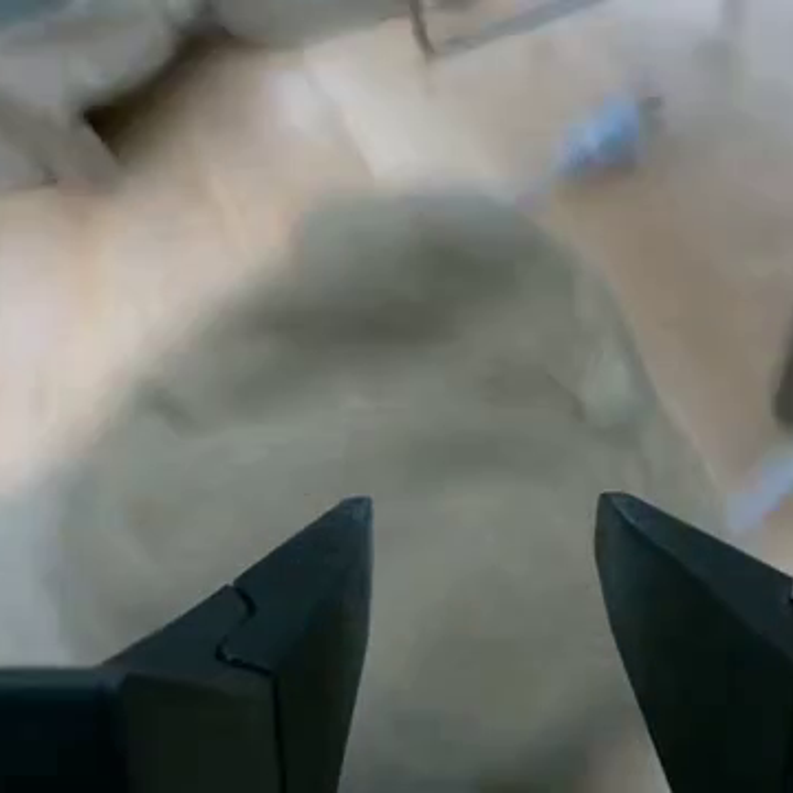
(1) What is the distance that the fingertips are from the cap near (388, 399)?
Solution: 0.103 meters.
